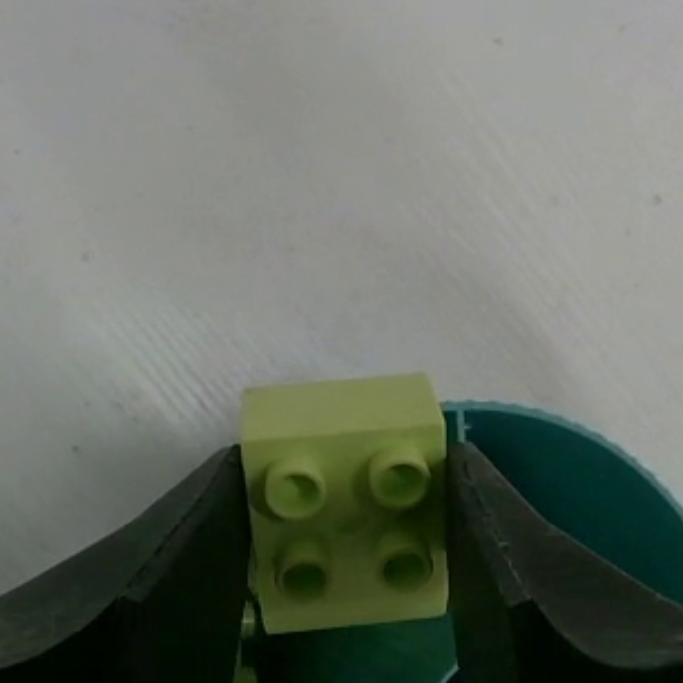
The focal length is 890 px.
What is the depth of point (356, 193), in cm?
29.5
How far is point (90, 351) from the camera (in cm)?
25.8
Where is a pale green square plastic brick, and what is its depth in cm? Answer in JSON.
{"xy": [342, 458], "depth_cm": 14.0}
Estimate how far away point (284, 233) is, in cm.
28.5
